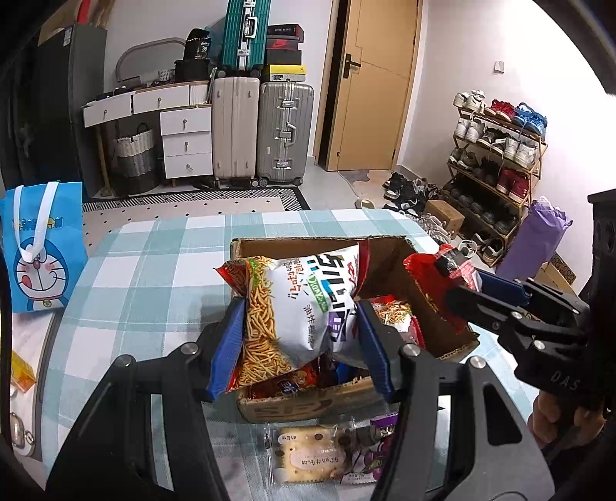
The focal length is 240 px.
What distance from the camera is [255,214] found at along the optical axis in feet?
1.837

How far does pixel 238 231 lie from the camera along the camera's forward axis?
504 mm

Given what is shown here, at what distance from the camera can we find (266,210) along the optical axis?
155.3 cm

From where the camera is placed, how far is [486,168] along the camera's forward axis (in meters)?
1.434

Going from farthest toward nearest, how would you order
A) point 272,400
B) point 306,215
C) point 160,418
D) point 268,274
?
1. point 306,215
2. point 160,418
3. point 272,400
4. point 268,274

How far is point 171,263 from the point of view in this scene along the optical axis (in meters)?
0.402

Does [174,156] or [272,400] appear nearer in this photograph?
[272,400]

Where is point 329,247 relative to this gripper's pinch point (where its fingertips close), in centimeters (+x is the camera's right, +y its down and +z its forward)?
(3.7, -2.8, 17.1)

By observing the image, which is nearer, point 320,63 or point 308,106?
point 308,106

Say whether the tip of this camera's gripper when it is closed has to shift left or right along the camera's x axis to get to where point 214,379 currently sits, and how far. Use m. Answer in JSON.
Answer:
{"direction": "left", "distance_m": 0.027}

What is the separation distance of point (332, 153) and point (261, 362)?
8.748 ft

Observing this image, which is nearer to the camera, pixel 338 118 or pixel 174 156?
pixel 174 156

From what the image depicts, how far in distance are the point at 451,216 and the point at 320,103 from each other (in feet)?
6.021

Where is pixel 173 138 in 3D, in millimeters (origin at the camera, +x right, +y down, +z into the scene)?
(-995, -810, 1540)

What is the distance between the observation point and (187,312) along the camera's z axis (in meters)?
0.323

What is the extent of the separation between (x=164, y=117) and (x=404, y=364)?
1.988m

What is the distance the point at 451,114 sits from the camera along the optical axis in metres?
1.935

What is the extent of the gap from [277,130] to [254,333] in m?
1.813

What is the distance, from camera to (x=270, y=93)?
4.902 feet

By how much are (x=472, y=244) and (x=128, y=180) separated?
2849 mm

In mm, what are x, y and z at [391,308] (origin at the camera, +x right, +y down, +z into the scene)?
(110, 81, 266)

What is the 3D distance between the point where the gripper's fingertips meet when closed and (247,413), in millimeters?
117

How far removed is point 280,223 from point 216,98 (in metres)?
1.468

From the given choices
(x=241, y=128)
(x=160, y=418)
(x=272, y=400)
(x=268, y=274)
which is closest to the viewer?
(x=268, y=274)

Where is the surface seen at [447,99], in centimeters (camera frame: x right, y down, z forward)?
(165.4, -160.6, 192.7)

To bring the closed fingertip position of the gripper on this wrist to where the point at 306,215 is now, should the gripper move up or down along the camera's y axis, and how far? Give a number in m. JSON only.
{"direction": "up", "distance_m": 0.093}

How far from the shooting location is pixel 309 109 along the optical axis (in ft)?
5.364
